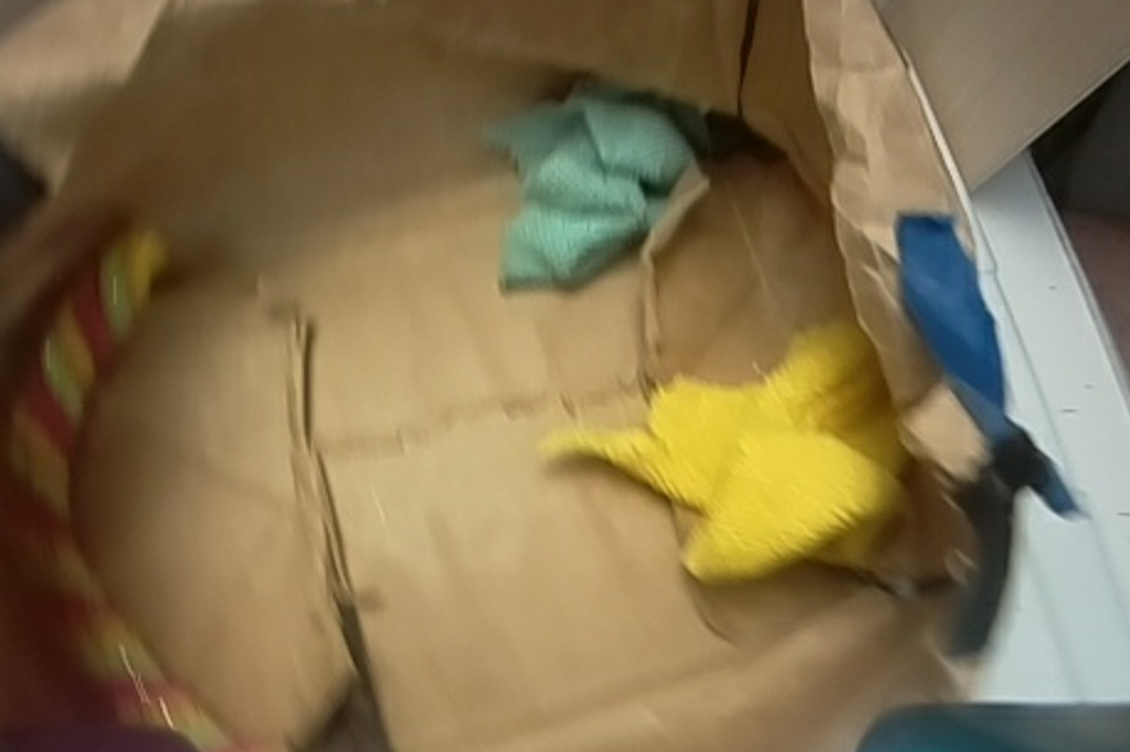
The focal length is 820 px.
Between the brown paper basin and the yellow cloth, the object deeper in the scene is the brown paper basin.
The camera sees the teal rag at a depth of 0.24 meters.
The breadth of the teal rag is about 0.05 meters.
